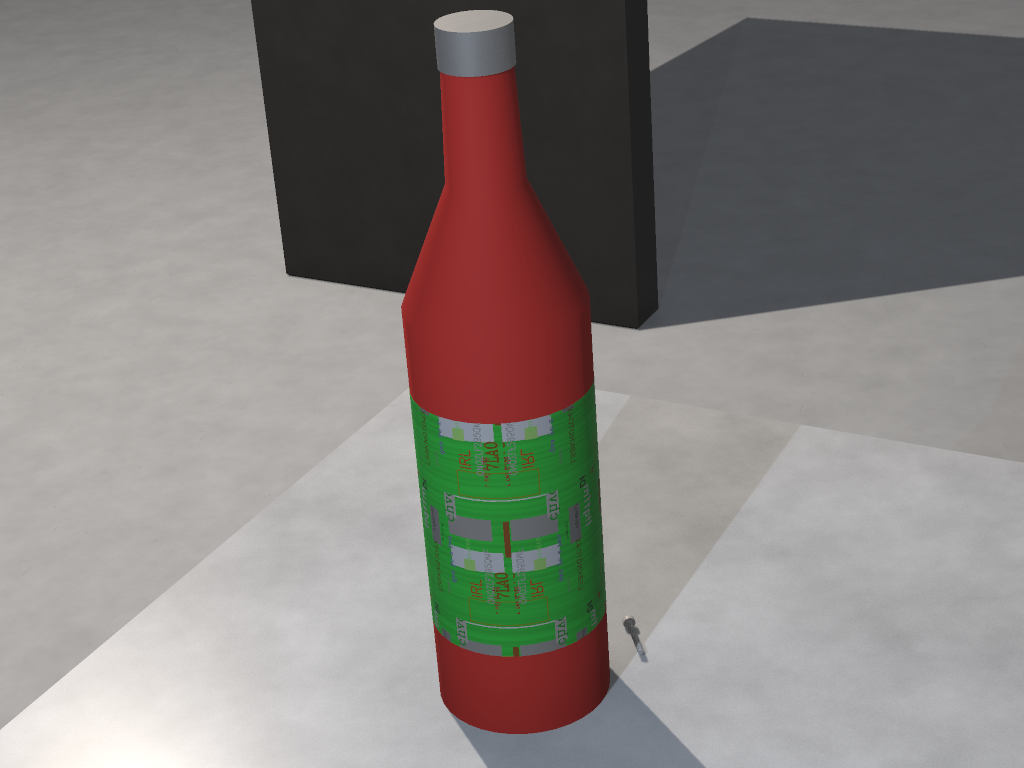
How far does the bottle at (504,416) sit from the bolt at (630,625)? About 172 mm.
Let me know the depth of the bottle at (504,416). 751 mm from the camera.
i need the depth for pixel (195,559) Roughly 2136 mm from the viewpoint.
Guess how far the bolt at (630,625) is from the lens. The depth is 880 mm.
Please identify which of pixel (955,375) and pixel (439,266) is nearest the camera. Pixel (439,266) is closer to the camera.
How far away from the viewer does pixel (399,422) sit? 1086 mm from the camera.
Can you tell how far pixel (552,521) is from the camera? 777 mm.
